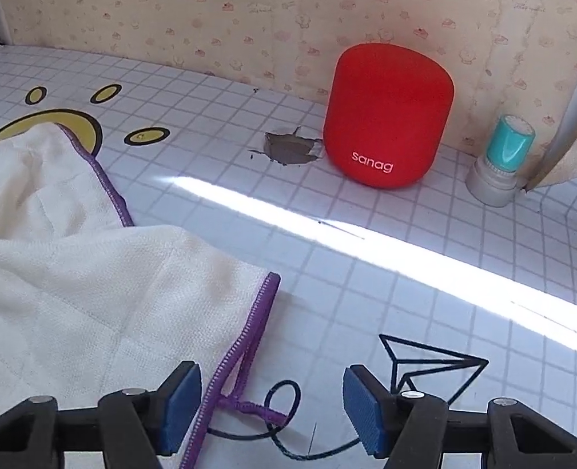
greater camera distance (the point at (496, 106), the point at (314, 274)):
The point at (496, 106)
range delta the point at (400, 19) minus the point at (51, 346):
8.9 cm
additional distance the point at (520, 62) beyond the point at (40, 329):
6.7 cm
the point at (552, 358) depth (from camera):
18.3 cm
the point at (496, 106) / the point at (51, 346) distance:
34.0 cm
